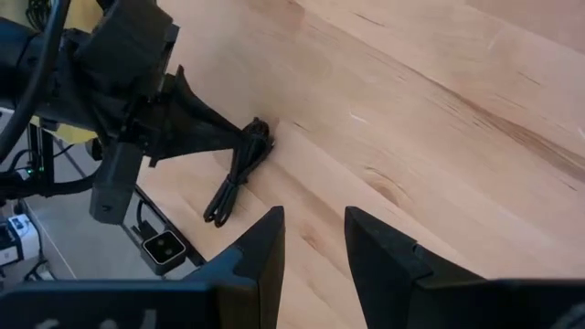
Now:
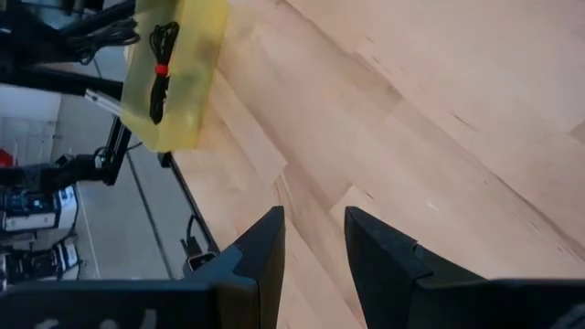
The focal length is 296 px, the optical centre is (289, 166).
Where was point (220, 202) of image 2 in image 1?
[162, 178]
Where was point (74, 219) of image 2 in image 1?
[39, 246]
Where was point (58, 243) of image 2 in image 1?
[30, 274]
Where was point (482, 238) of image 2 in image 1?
[408, 135]
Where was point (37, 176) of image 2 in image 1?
out of view
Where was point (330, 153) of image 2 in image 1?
[251, 93]
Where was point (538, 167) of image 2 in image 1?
[444, 47]
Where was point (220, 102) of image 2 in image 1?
hidden
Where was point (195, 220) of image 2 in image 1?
[144, 205]
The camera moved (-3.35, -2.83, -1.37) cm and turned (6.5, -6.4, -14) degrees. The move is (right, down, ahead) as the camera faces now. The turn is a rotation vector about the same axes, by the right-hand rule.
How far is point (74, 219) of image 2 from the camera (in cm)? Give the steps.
In image 1: (39, 246)
Lens distortion: small
Without the rotation = (39, 246) rotated by (-6.5, 6.4, 14) degrees = (71, 218)
Disparity in x = 71 - 74 = -3 px, too small to triangulate
Depth ≈ 437.3 cm
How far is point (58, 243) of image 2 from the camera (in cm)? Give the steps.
In image 1: (30, 274)
Lens distortion: small
Without the rotation = (30, 274) rotated by (-6.5, 6.4, 14) degrees = (55, 242)
Disparity in x = 55 - 58 = -3 px, too small to triangulate
Depth ≈ 433.5 cm
